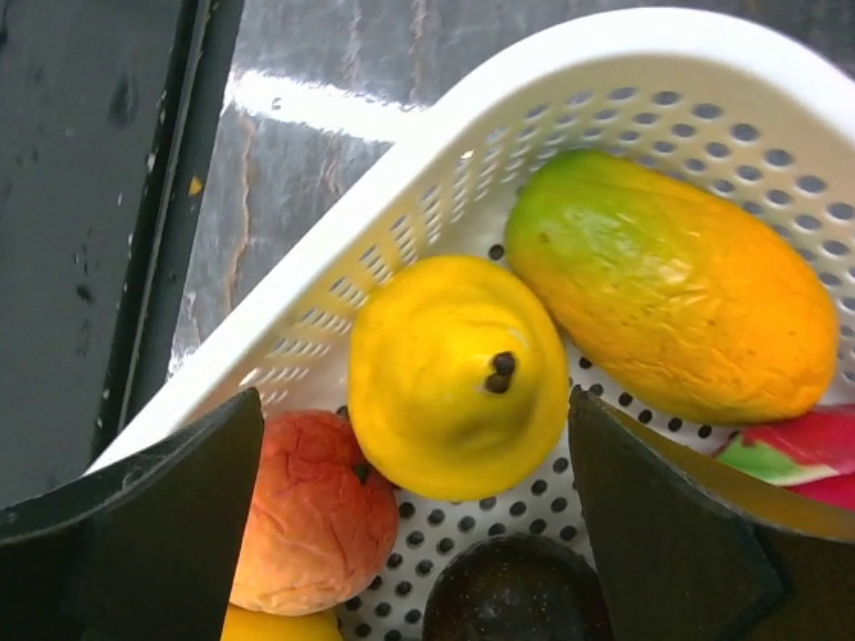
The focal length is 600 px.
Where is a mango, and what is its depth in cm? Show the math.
Pixel: (677, 307)
Edges: (519, 194), (827, 392)
Size in pixels = sqrt((827 - 519)**2 + (392 - 194)**2) = 366 px
Actual size ~ 10.8 cm
Distance from the camera = focal length * actual size / size in pixels = 600 * 10.8 / 366 = 17.7 cm
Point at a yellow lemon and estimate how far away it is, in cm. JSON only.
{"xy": [455, 377], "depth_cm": 13.6}
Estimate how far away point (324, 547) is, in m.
0.168
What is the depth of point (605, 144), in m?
0.185
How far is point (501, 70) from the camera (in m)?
0.136
